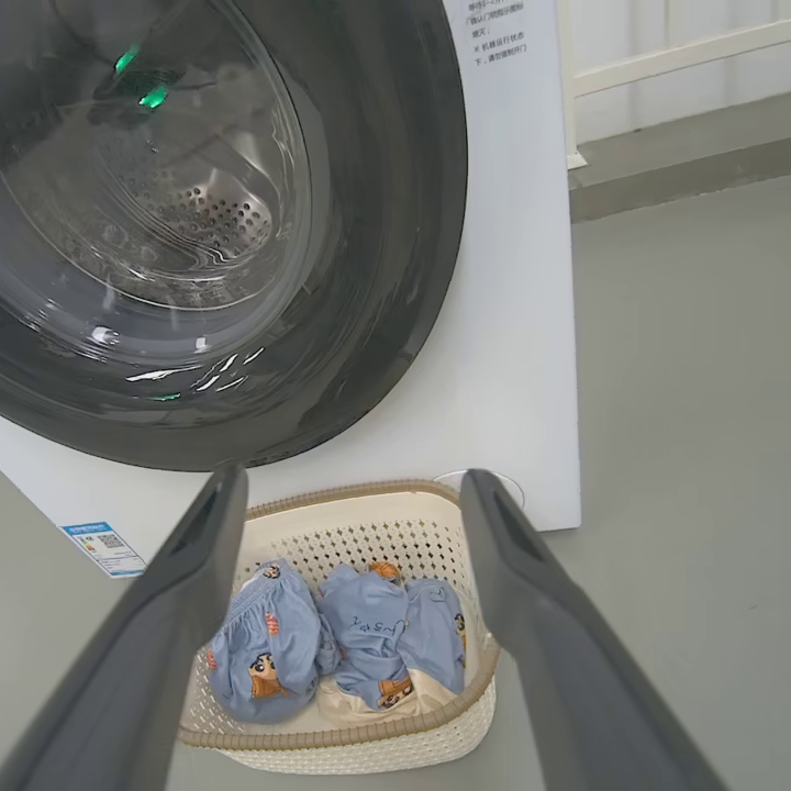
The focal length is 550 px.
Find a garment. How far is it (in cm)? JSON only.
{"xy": [271, 655], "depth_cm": 45.0}
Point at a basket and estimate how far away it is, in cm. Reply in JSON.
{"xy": [393, 523], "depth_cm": 52.5}
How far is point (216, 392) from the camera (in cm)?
42.9
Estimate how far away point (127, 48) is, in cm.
33.6
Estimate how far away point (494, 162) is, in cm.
32.7
